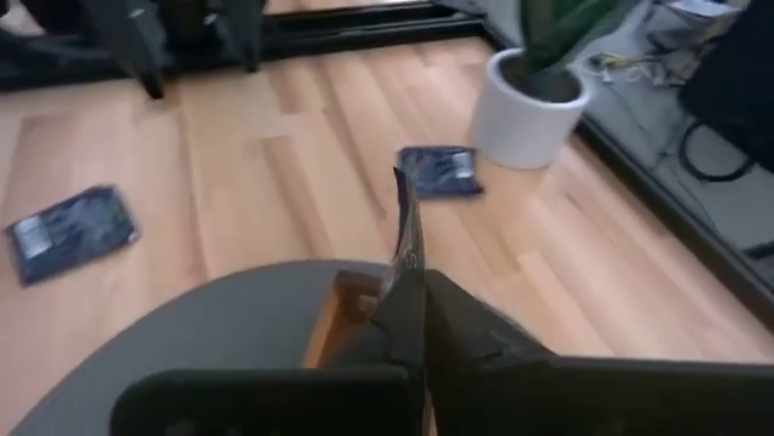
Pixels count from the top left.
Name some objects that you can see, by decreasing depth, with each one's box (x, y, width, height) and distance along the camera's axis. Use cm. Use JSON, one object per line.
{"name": "black cable", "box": [677, 120, 79, 63], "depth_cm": 172.3}
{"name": "dark blue packet", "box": [398, 145, 86, 54], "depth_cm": 35.8}
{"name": "white plant pot", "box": [472, 48, 119, 122], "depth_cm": 35.1}
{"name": "green plant", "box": [501, 0, 136, 101], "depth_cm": 29.3}
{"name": "dark blue packet", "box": [4, 187, 135, 99], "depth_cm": 29.1}
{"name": "gray round mat", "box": [12, 260, 373, 176], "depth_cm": 26.7}

